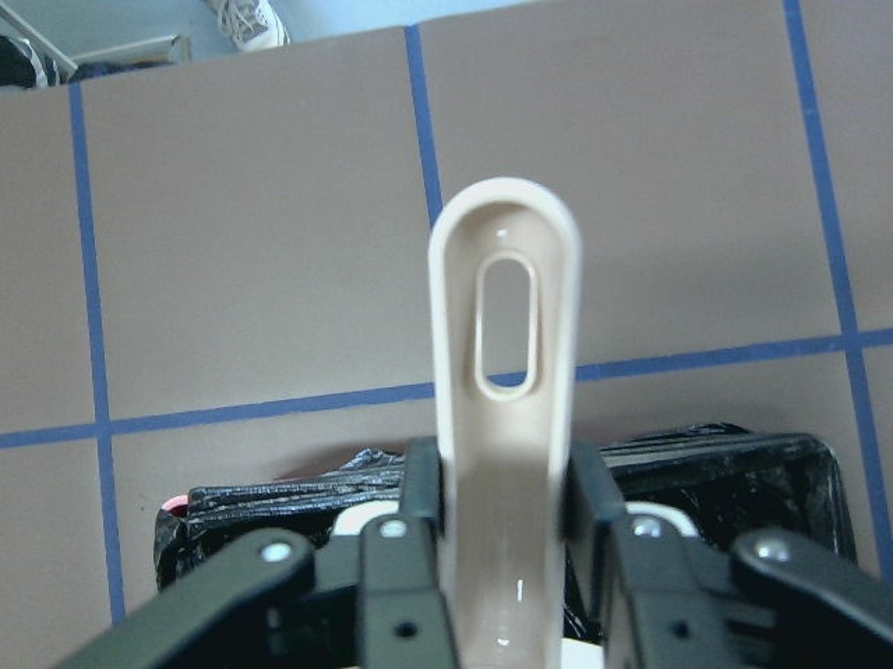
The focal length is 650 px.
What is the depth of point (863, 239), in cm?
38.5
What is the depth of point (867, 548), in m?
0.365
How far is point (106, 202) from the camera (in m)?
0.438
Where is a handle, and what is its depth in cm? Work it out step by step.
Position in the image: (504, 438)
Endpoints: (437, 423), (568, 423)
Size in pixels = 568 - 437 = 131 px
True size ≈ 2.9 cm
Depth = focal length · true size / size in pixels = 650 · 2.9 / 131 = 14.4 cm
